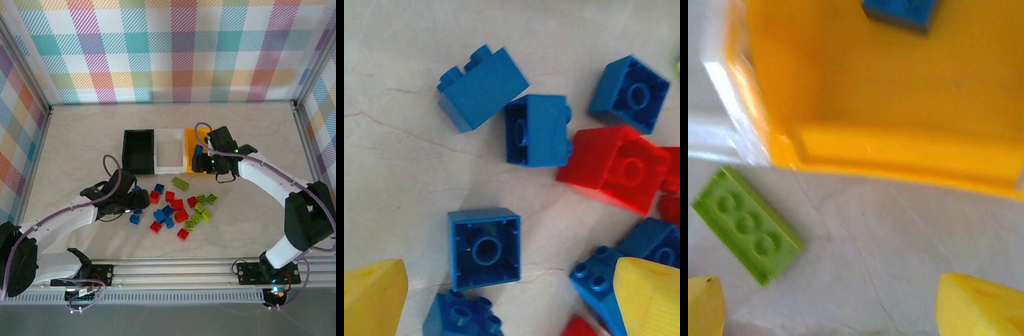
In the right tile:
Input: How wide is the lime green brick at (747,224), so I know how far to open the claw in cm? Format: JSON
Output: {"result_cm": 3.4}
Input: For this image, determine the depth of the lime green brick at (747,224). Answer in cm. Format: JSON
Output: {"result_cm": 20.7}
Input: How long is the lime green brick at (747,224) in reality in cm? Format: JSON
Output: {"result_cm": 6.3}
